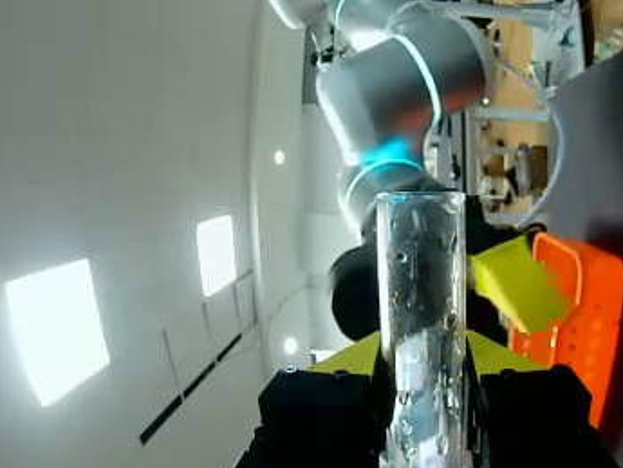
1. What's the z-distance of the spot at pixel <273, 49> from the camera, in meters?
Roughly 4.096 m from the viewpoint.
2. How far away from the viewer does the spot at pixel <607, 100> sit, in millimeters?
326 mm.
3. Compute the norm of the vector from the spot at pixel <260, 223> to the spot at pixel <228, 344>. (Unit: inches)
52.1 in
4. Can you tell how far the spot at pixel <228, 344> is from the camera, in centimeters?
Around 347.1 cm.
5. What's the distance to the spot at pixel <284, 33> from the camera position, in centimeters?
Maybe 436.3 cm.
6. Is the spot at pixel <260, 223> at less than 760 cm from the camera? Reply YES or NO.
YES
